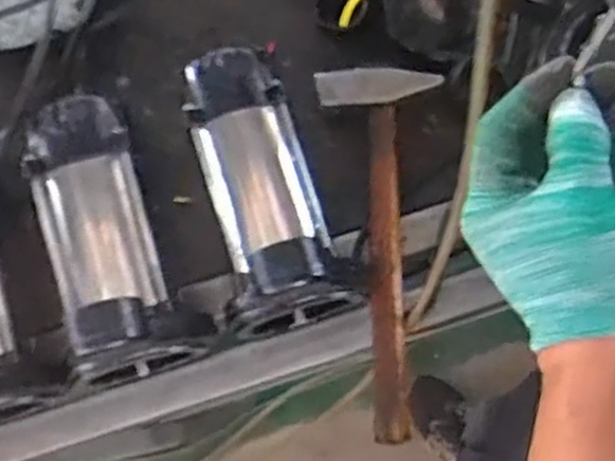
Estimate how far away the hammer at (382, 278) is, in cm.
69.3
